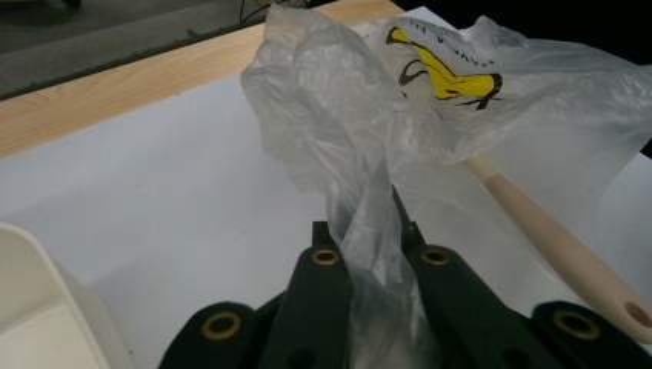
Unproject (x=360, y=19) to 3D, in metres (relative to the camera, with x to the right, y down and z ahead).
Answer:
(0.054, -0.249, 0.501)

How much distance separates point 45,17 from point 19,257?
1.584 metres

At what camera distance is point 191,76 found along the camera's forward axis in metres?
0.388

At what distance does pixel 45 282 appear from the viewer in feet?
0.638

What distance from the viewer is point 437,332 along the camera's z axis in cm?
6.1

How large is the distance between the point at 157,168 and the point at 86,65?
1186 mm

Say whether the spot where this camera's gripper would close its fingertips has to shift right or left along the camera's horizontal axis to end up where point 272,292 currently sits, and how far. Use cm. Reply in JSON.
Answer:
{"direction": "left", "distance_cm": 4.9}

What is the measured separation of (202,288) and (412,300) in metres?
0.208

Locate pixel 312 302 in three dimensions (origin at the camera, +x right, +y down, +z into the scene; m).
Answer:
(-0.002, 0.022, 0.062)

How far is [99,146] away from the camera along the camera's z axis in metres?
0.294

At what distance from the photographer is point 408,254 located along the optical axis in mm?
76

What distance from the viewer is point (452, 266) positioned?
7.0cm

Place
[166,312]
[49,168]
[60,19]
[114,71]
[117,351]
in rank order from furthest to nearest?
[60,19] > [114,71] > [49,168] > [166,312] > [117,351]

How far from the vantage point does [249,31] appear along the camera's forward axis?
17.76 inches

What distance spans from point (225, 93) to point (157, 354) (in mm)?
247

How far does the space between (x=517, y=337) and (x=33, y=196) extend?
1.095ft

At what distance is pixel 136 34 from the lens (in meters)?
1.290

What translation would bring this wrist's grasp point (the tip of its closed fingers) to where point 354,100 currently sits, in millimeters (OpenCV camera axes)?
(2, -41, 26)

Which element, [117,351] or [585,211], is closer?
[117,351]

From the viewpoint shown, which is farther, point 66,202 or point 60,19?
point 60,19

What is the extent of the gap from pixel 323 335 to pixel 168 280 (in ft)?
0.726

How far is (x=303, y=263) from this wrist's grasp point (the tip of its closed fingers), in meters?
0.042

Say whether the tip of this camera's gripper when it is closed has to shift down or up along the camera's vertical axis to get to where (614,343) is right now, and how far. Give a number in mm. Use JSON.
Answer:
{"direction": "down", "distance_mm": 18}

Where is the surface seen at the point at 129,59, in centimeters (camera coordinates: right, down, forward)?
(-71.5, -45.8, 121.2)

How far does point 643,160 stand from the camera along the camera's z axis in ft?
1.258

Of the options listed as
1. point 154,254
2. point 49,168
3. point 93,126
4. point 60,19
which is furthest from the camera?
point 60,19

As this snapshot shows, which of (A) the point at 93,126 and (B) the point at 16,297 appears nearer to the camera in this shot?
(B) the point at 16,297
